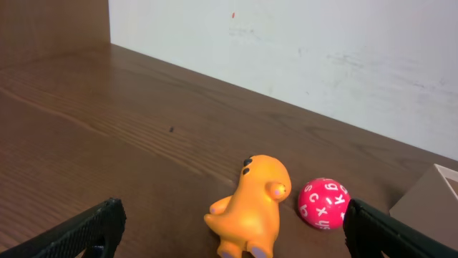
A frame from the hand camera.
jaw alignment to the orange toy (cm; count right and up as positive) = 1.3, -10.1
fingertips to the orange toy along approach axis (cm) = 9.1
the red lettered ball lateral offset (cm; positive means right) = 11.5
